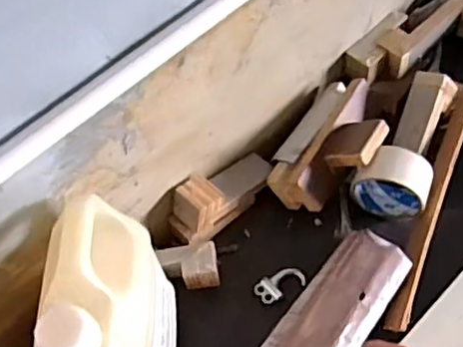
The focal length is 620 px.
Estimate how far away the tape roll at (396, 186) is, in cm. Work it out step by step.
Endpoints: (351, 181), (432, 180)
Actual span ≈ 9.1 cm
Span in pixels = √((432 − 351)² + (181 − 180)²) = 81 px
Distance = focal length × actual span ÷ span in pixels = 620 × 9.1 ÷ 81 = 69.7 cm
